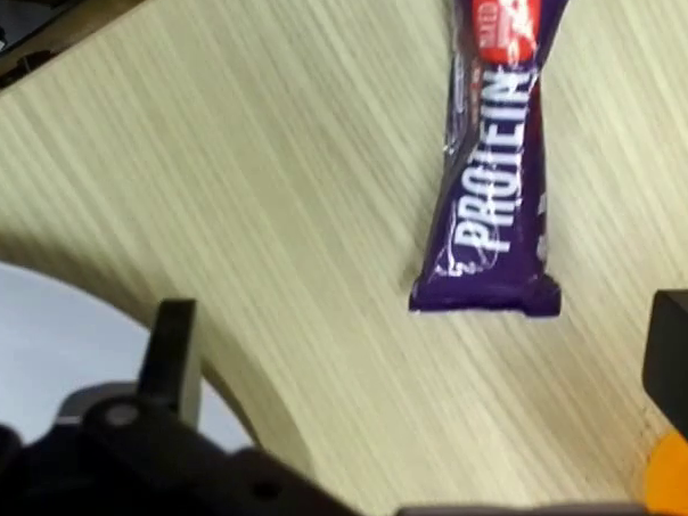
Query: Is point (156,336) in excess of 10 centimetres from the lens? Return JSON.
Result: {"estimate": true}
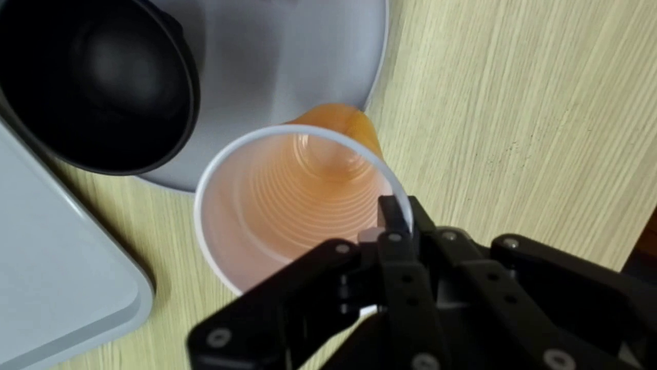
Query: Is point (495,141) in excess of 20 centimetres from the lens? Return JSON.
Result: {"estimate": true}
